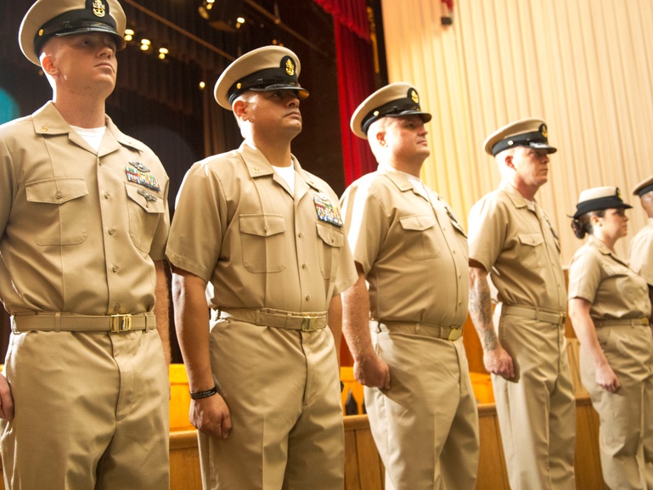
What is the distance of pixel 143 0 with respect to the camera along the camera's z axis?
6.93 meters

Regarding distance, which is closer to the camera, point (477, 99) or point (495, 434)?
point (495, 434)

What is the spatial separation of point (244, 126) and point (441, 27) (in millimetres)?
4911

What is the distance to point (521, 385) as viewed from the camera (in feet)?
9.46

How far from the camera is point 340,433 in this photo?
81.2 inches

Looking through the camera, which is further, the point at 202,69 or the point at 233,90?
the point at 202,69

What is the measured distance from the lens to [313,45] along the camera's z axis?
27.0ft

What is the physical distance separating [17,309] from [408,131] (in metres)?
1.58

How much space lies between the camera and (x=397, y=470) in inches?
93.8

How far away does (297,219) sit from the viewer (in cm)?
214

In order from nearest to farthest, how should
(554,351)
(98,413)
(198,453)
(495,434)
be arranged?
(98,413) < (198,453) < (554,351) < (495,434)

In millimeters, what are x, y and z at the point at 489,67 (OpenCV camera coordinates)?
(1370, -1491, 6632)

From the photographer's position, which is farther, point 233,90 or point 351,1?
point 351,1

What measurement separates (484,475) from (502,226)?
1.11 metres

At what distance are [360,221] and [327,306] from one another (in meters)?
0.49

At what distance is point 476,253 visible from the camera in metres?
2.97

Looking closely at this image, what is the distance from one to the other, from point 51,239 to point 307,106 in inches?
260

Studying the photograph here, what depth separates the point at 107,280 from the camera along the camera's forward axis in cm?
173

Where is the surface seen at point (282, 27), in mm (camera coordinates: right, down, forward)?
(-465, -2288, 8312)

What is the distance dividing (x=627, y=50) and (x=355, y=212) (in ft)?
17.3

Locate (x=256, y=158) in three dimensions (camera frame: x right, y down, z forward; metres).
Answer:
(-0.19, -0.24, 2.20)

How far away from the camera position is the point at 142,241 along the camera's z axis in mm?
1877

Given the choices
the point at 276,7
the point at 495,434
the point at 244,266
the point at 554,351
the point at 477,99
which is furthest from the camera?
the point at 276,7
